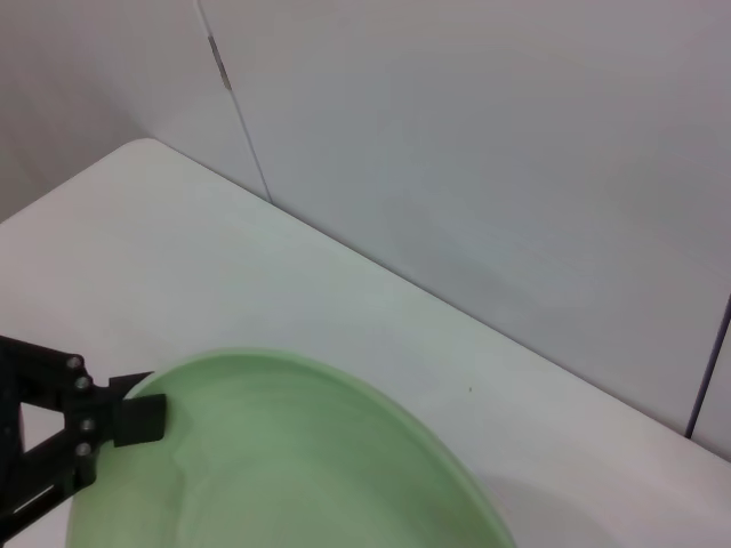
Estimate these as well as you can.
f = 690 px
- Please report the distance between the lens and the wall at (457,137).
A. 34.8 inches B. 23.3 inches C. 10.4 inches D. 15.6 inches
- D. 15.6 inches
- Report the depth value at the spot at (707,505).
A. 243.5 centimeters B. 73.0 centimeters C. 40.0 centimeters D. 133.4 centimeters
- C. 40.0 centimeters
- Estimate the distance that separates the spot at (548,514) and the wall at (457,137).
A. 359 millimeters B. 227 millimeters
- B. 227 millimeters
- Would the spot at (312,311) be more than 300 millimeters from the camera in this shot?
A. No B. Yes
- B. Yes
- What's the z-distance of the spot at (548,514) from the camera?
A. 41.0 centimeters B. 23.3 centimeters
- A. 41.0 centimeters
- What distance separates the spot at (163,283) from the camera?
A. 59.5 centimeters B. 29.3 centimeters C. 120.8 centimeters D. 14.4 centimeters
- A. 59.5 centimeters
